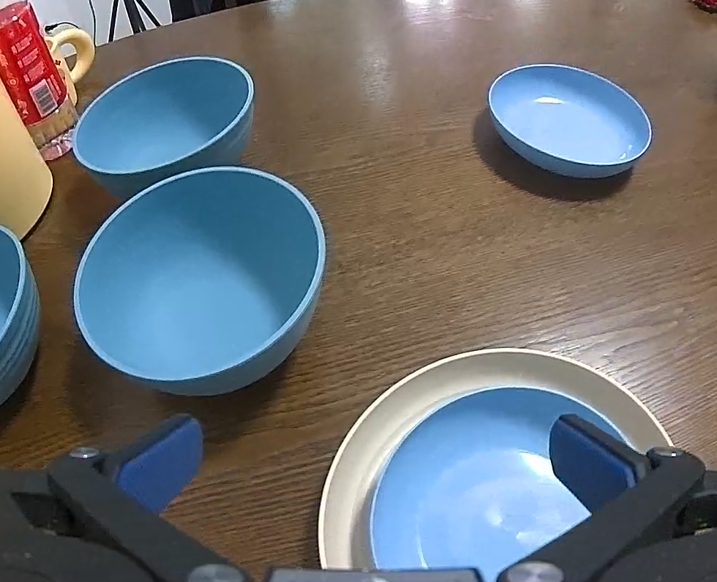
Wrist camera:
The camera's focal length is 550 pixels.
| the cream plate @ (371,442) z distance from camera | 27.8 centimeters |
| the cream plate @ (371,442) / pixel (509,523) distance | 8.4 centimeters |
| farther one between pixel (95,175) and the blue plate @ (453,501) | pixel (95,175) |
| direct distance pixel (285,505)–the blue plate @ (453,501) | 9.1 centimeters |
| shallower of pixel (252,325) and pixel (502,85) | pixel (252,325) |
